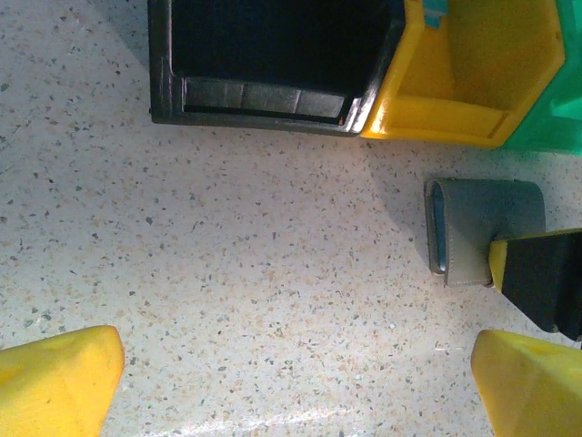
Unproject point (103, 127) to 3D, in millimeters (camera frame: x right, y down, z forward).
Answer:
(-103, -49, 193)

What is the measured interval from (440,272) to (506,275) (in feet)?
0.140

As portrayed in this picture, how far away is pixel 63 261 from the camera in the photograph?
7.04 inches

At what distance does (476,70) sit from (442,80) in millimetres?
25

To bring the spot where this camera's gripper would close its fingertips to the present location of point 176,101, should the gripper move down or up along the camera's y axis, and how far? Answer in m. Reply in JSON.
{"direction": "up", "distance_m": 0.091}

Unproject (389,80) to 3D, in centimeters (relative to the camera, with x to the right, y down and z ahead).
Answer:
(5.4, -7.5, 19.2)

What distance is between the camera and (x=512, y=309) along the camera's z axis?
285mm

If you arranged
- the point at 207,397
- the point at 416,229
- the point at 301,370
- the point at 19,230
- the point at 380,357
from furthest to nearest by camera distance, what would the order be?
the point at 416,229, the point at 380,357, the point at 301,370, the point at 207,397, the point at 19,230

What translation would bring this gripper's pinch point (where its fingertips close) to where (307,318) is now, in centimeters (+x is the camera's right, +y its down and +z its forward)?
(0.9, 2.9, 12.9)

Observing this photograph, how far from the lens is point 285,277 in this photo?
22.0cm

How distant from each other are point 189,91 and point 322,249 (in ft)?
0.404

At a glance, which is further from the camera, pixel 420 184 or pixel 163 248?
pixel 420 184

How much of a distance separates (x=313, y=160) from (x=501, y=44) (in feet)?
0.521

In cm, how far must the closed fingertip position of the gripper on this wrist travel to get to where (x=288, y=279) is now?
12.8

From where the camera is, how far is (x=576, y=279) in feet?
0.637

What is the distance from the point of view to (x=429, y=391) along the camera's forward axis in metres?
0.248

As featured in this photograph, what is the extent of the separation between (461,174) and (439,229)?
0.061 m

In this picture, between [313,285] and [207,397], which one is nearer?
[207,397]

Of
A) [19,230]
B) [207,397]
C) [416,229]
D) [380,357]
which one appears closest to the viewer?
[19,230]

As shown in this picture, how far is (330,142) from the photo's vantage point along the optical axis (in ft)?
0.798

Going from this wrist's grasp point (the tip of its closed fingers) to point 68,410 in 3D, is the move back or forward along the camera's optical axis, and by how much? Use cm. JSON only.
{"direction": "back", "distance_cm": 2.0}

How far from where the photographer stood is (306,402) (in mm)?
215

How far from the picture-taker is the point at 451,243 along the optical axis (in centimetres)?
24.5

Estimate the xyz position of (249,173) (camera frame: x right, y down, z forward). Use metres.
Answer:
(-0.026, -0.028, 0.220)

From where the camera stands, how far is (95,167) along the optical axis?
0.189 m

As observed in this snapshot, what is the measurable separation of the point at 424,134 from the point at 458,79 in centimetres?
8.8

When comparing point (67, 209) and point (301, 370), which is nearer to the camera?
point (67, 209)
